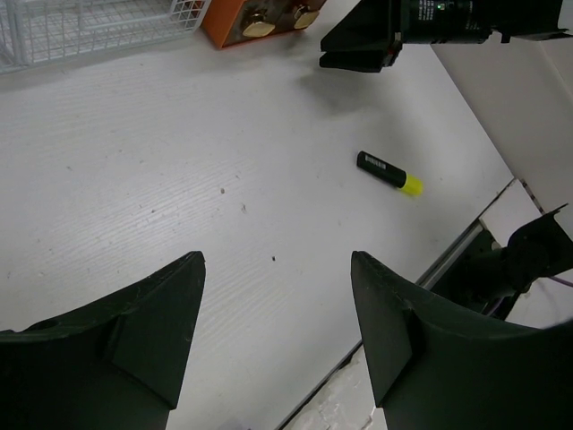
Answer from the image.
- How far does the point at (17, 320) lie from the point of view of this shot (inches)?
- 9.4 in
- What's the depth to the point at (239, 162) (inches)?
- 14.6 in
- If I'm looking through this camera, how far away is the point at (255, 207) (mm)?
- 363 mm
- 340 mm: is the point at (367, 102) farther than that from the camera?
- Yes
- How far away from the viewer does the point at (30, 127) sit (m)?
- 0.281 m
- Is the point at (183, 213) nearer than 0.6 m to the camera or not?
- Yes
